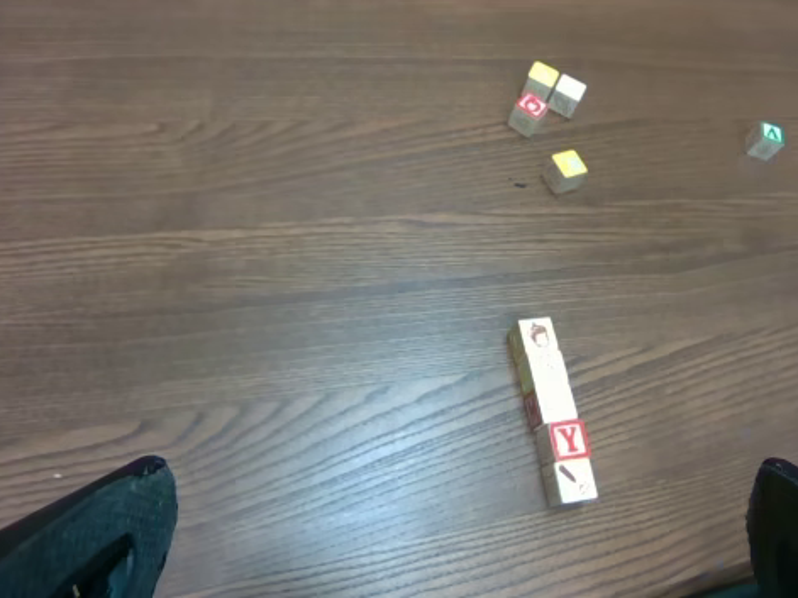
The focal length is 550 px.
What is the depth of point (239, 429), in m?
0.41
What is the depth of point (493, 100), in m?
0.62
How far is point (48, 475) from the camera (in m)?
0.37
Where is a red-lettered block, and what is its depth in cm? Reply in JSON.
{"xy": [563, 444], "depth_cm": 43.0}
